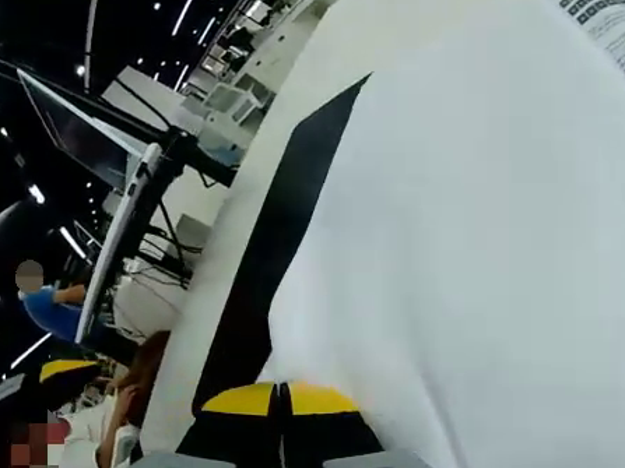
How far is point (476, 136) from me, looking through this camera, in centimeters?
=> 11.4
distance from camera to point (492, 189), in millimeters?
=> 96
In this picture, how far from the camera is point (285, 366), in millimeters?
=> 137
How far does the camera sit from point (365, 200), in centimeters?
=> 15.9
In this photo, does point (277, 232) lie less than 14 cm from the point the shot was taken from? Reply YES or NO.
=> NO
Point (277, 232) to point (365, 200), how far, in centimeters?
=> 9.4
